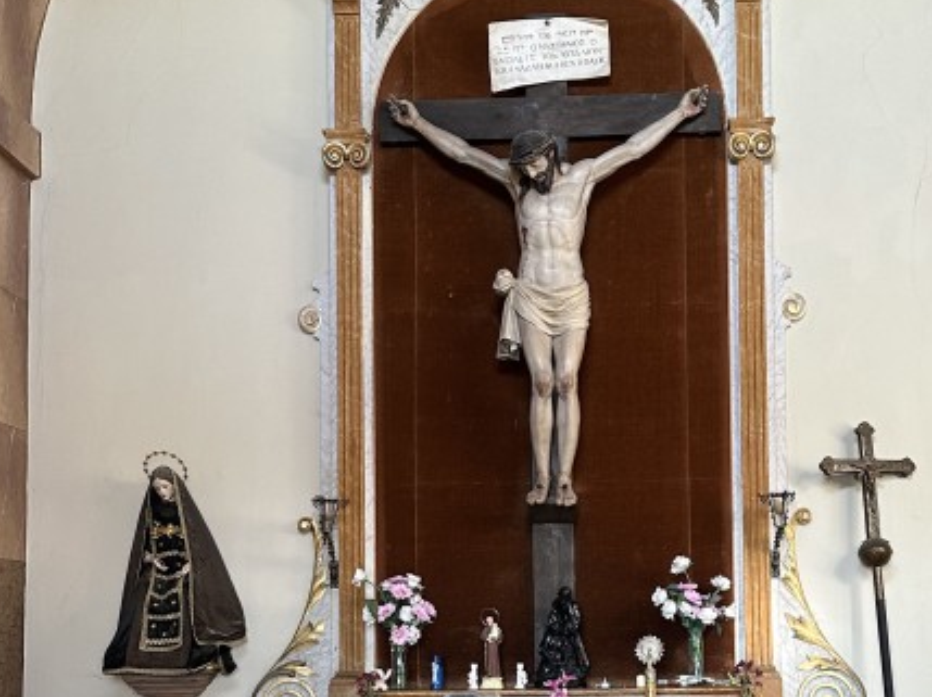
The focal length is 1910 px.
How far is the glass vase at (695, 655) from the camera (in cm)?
749.6
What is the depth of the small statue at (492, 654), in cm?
742.6
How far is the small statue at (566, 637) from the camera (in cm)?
746.5
